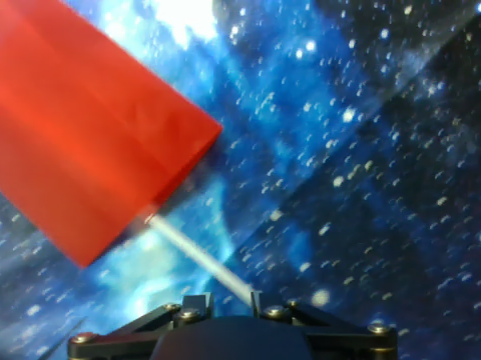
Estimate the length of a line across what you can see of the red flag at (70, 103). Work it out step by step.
Real span ≈ 11.3 cm
Endpoints: (0, 190), (117, 46)
Apparent span = √((117 − 0)² + (190 − 46)²) = 186 px
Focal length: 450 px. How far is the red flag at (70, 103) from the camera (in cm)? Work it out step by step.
Distance = focal length × real span ÷ apparent span = 450 × 11.3 ÷ 186 = 27.3 cm
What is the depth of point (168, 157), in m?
0.27
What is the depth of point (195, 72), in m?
0.28
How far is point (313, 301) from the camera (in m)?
0.28
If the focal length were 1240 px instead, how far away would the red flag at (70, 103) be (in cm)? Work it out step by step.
Distance = focal length × real span ÷ apparent span = 1240 × 11.3 ÷ 186 = 75.3 cm
